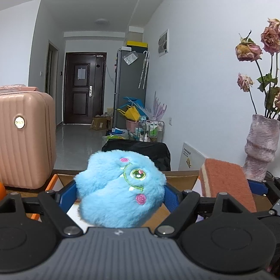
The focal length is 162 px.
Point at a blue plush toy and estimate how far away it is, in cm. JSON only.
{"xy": [120, 189], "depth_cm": 12.1}
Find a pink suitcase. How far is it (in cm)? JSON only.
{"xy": [3, 140], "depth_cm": 28.7}
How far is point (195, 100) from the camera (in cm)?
122.0
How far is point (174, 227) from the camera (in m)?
0.062
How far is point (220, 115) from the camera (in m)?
0.903
